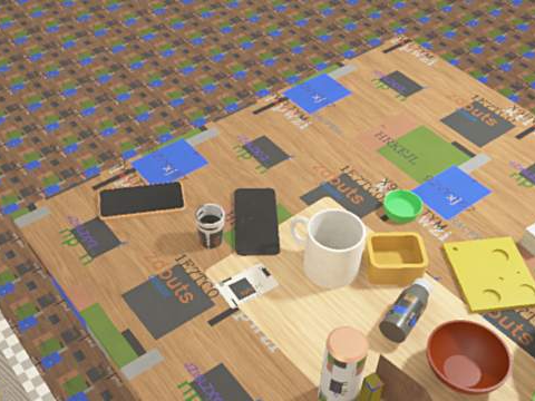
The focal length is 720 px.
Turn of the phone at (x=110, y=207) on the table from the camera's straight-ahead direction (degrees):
77
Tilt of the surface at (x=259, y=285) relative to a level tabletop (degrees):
0
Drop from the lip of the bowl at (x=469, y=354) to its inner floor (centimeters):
4
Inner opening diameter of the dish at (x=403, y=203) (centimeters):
6
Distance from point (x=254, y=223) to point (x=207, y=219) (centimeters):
8
